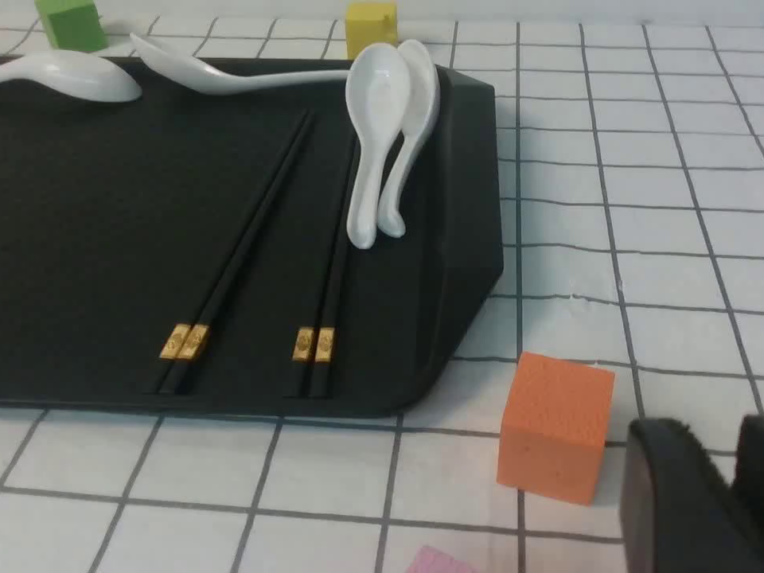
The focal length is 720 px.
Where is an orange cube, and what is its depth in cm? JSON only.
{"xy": [555, 425], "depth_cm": 24.3}
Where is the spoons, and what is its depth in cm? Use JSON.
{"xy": [372, 136], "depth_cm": 42.0}
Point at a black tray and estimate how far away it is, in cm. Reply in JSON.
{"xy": [52, 239], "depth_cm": 37.9}
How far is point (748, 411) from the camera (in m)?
0.29
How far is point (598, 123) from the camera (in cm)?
45.8
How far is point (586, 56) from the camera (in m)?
0.53
